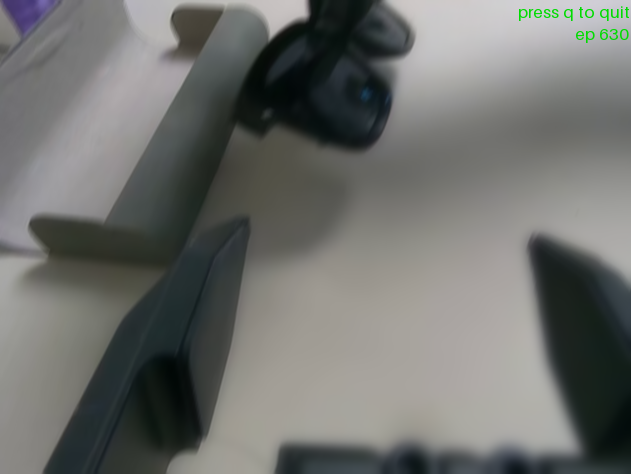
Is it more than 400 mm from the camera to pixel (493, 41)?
no
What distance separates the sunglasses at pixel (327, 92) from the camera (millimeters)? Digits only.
186
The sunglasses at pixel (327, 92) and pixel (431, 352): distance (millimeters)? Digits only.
104
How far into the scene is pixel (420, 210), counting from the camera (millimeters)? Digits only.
215
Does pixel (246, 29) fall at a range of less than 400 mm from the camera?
yes
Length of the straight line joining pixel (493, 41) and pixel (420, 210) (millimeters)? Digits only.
139
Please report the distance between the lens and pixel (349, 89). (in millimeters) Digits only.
188
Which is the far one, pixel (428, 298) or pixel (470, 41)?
pixel (470, 41)
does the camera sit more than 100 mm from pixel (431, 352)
yes
